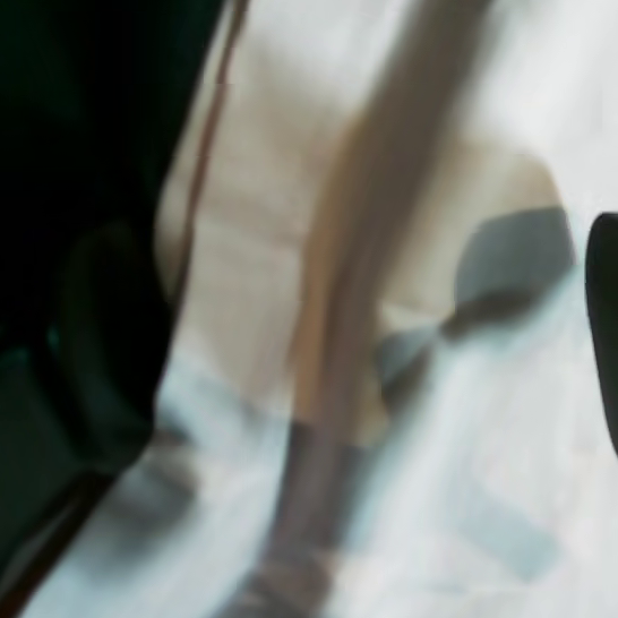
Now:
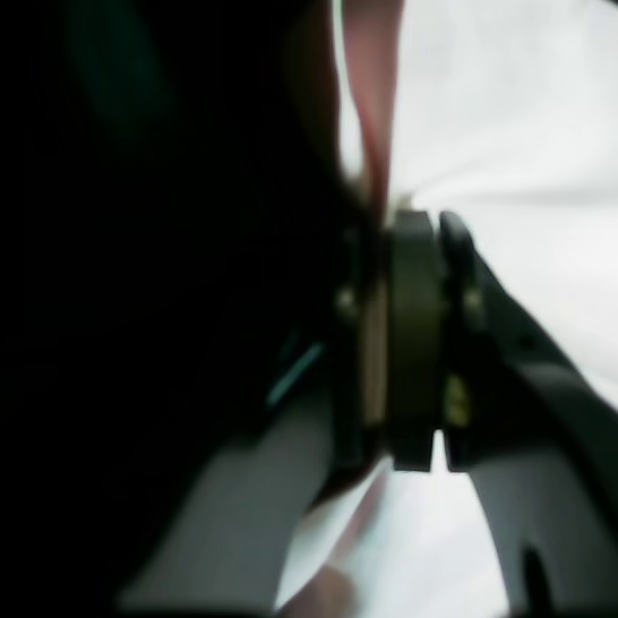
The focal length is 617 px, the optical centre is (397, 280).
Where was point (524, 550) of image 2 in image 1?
on the gripper
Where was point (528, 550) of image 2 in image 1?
on the gripper
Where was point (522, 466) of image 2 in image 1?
on the gripper
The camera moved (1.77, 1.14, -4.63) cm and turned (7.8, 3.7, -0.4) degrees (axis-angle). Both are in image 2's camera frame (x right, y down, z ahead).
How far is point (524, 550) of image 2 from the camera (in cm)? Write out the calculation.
Match in image 1: it moves with the camera, so can't triangulate
Depth ~ 8.3 cm
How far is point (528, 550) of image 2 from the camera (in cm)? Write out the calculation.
Match in image 1: it moves with the camera, so can't triangulate
Depth ~ 8.1 cm
